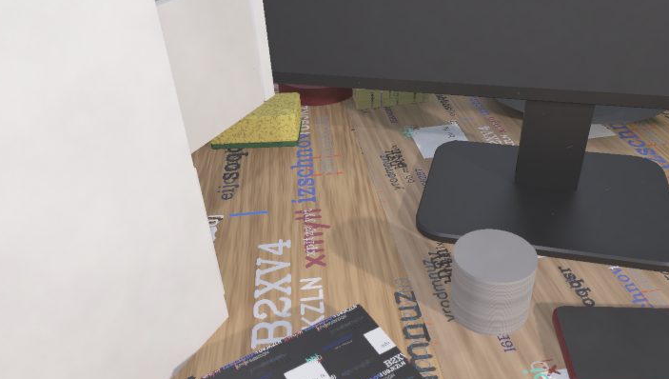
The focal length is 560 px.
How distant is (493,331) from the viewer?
384 mm

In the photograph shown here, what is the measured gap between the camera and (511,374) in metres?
0.36

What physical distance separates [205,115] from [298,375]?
6.94 inches

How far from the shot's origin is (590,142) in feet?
1.97

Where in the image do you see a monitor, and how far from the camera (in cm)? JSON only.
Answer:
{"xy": [540, 59], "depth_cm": 44.5}

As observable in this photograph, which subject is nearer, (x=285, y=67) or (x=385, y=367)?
(x=385, y=367)

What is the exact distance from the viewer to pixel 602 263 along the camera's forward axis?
437 millimetres

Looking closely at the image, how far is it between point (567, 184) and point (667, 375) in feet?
0.68

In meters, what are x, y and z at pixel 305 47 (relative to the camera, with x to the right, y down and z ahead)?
(-0.026, -0.127, 0.499)

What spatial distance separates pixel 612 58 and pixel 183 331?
37.6 centimetres

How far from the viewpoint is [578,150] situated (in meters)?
0.49

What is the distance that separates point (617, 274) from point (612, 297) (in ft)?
0.09

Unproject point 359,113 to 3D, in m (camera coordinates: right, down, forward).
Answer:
(0.031, -0.094, 0.693)

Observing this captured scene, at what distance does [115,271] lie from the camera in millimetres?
308

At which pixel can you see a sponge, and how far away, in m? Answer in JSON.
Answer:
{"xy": [265, 126], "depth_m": 0.619}

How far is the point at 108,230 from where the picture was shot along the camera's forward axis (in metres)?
0.30

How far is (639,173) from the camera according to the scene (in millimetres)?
526

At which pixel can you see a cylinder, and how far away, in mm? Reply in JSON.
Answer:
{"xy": [492, 281], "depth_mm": 360}
